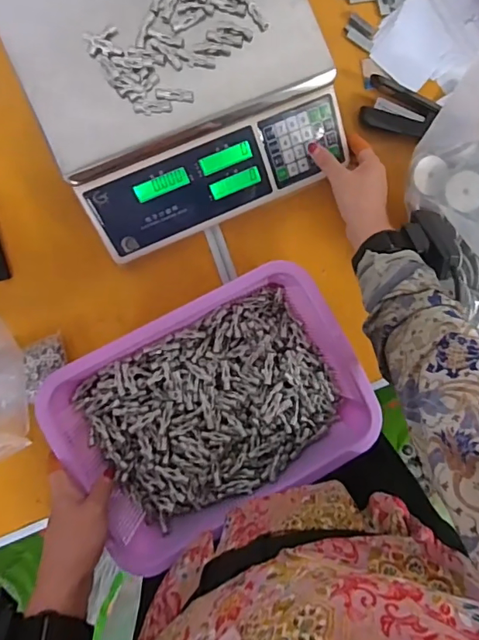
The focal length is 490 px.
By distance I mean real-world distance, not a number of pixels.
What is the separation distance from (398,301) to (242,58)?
27.8 cm

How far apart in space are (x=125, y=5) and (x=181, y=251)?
26.4cm

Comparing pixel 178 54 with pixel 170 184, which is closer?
pixel 178 54

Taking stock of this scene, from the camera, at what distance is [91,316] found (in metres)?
0.58

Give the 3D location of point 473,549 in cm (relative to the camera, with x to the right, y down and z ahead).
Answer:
(13.6, 12.9, 30.2)

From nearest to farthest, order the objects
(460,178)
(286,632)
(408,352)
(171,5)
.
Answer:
(286,632) → (408,352) → (171,5) → (460,178)

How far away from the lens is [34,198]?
1.878ft

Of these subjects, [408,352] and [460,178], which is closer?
[408,352]

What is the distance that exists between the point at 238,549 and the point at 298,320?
23.9cm

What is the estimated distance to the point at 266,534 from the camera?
429 millimetres

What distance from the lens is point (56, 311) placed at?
57.0cm

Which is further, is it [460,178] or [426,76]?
[426,76]

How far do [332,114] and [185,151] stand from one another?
164 millimetres

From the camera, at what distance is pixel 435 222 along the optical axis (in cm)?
46.1

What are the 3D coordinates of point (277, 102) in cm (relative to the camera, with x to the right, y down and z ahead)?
(3.9, -22.4, 47.5)

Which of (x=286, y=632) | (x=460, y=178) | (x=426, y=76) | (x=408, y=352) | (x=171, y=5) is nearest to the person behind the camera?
(x=286, y=632)

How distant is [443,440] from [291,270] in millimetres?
232

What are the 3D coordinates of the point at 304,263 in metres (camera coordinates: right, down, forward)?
(0.083, -0.073, 0.609)

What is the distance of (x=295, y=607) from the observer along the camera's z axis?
10.60 inches

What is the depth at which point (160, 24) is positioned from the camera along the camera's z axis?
1.435ft

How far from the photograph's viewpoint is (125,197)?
0.51 metres

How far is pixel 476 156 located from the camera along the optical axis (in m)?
0.48

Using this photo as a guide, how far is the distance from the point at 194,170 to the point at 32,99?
0.16 metres
